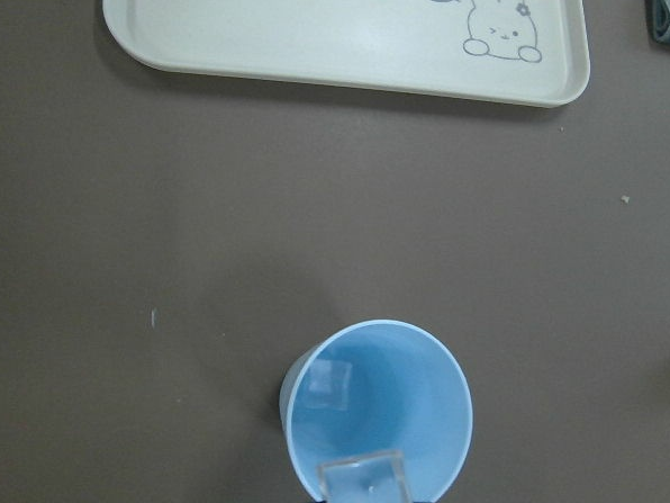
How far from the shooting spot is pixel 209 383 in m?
0.27

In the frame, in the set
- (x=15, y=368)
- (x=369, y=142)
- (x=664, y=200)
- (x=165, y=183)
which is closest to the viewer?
(x=15, y=368)

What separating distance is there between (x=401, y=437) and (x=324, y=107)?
0.19 metres

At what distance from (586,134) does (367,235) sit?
0.18 m

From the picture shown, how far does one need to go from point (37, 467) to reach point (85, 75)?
197mm

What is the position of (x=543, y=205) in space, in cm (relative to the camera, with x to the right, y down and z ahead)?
(13.6, -3.0, 34.1)

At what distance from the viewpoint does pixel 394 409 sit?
262 millimetres

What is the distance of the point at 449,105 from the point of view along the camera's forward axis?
0.34 m

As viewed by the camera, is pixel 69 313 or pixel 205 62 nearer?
pixel 69 313

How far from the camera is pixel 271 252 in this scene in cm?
28.8

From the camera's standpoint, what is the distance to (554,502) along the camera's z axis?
306 millimetres

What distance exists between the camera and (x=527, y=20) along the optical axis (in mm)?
363

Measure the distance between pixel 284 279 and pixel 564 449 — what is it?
0.647 feet

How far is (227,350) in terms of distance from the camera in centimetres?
27.2

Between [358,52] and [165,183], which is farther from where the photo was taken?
[358,52]

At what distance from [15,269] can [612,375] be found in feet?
1.14

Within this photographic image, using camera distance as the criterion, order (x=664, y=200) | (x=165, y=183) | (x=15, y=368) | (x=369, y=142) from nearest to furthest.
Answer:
(x=15, y=368), (x=165, y=183), (x=369, y=142), (x=664, y=200)

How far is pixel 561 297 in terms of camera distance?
33.2cm

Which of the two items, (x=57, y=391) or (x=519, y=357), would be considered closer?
(x=57, y=391)

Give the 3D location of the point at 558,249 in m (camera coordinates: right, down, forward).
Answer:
(0.144, -0.001, 0.338)

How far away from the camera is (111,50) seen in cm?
28.4

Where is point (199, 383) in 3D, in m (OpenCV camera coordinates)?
(-0.069, 0.067, 0.266)

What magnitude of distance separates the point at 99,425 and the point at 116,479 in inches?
1.05
